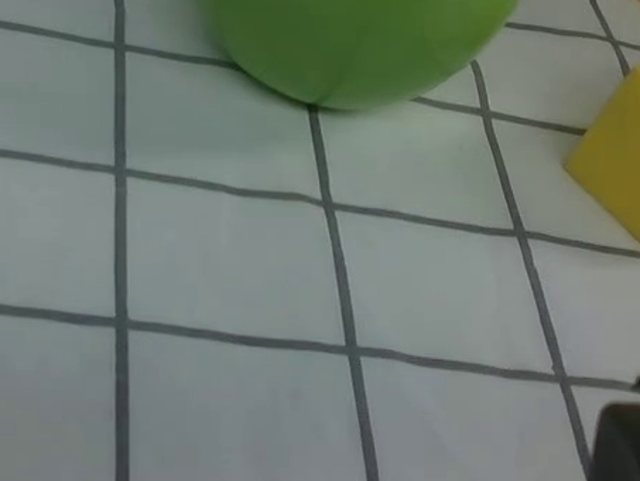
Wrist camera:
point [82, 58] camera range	28.7cm
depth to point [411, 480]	24.5cm
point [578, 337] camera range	28.6cm
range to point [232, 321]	25.4cm
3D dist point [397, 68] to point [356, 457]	9.1cm
